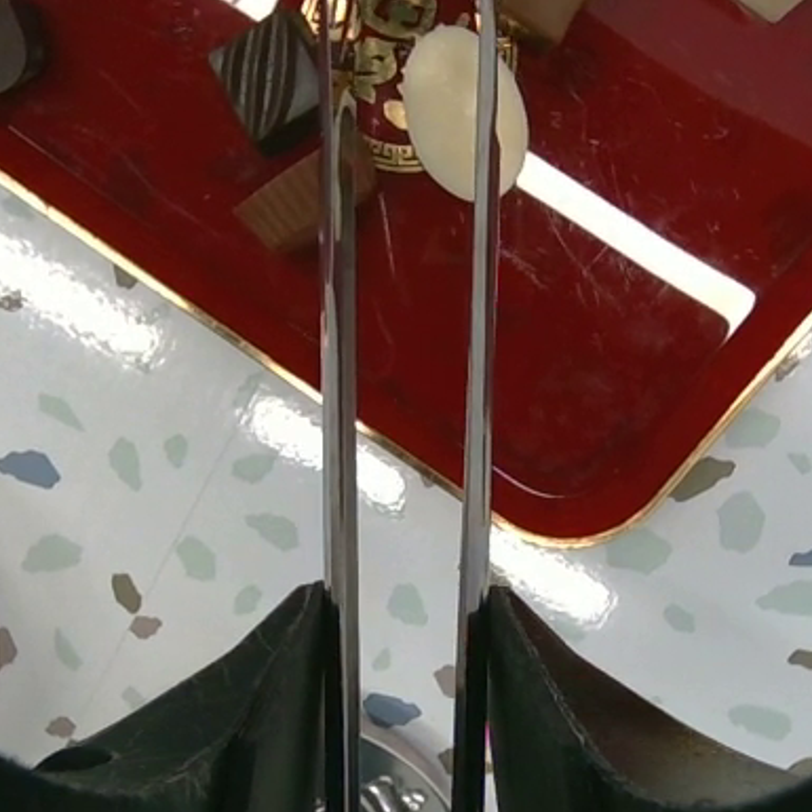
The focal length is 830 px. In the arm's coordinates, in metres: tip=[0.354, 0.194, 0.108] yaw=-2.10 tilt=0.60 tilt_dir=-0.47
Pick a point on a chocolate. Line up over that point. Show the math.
Chocolate: at (277, 76)
Where the gripper would land: (422, 474)
Offset right in the picture ~ -0.034 m
Offset up in the picture ~ 0.102 m
Picture right, in the arm's axes = (cos(yaw), sin(yaw)) = (cos(-2.10), sin(-2.10)) = (-0.505, -0.863)
Picture up, in the arm's axes = (-sin(yaw), cos(yaw)) = (0.863, -0.505)
Move = offset right * picture right + offset up * picture up = -0.034 * (-0.505, -0.863) + 0.102 * (0.863, -0.505) = (0.105, -0.022) m
Goal = tip + move = (0.354, 0.194) + (0.105, -0.022) = (0.459, 0.172) m
Length of the move = sqrt(0.105**2 + (-0.022)**2) = 0.107 m
Lined up before moving (within 0.02 m)? 0.107 >= 0.02, so no
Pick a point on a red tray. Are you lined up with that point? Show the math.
Red tray: at (716, 410)
Where the gripper would land: (422, 474)
Offset right in the picture ~ 0.078 m
Offset up in the picture ~ 0.023 m
Picture right, in the arm's axes = (cos(yaw), sin(yaw)) = (cos(-2.10), sin(-2.10)) = (-0.505, -0.863)
Picture up, in the arm's axes = (-sin(yaw), cos(yaw)) = (0.863, -0.505)
Move = offset right * picture right + offset up * picture up = 0.078 * (-0.505, -0.863) + 0.023 * (0.863, -0.505) = (-0.020, -0.079) m
Goal = tip + move = (0.354, 0.194) + (-0.020, -0.079) = (0.334, 0.115) m
Length of the move = sqrt((-0.020)**2 + (-0.079)**2) = 0.081 m
Lined up (within 0.02 m)? 0.081 >= 0.02, so no
